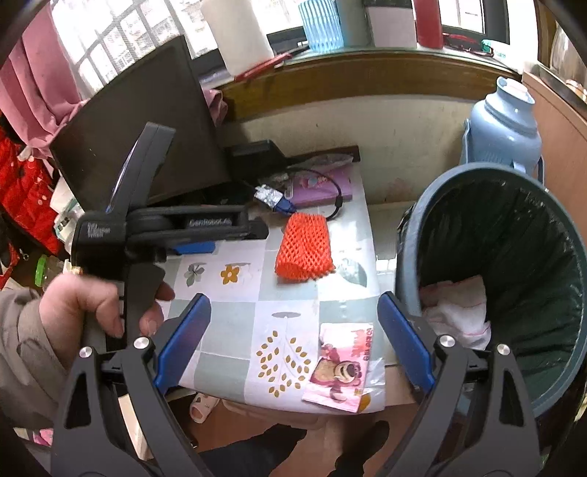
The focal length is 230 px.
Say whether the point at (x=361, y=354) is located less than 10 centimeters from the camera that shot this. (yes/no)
no
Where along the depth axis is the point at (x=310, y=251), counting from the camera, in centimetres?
roughly 37.2 centimeters
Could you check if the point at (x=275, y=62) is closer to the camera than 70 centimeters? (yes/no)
yes
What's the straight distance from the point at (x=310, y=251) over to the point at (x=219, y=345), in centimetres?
roughly 22.5 centimeters
